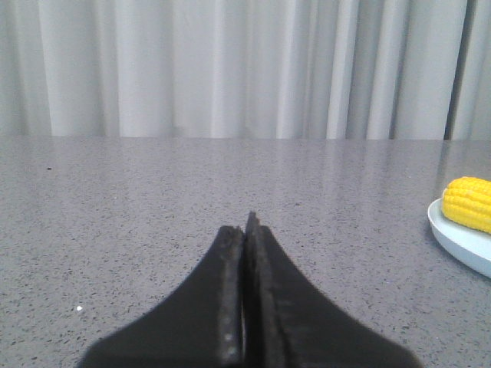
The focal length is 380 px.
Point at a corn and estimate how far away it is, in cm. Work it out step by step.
Pixel: (466, 205)
Opposite edges: (466, 177), (466, 225)
Apparent size = 225 - 177 = 48 px
Real size: about 4.8 cm
Distance from the camera = focal length * real size / apparent size = 380 * 4.8 / 48 = 38.0 cm
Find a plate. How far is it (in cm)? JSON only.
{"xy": [472, 239], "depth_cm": 35.6}
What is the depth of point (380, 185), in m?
0.503
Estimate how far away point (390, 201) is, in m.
0.448
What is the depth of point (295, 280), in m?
0.085
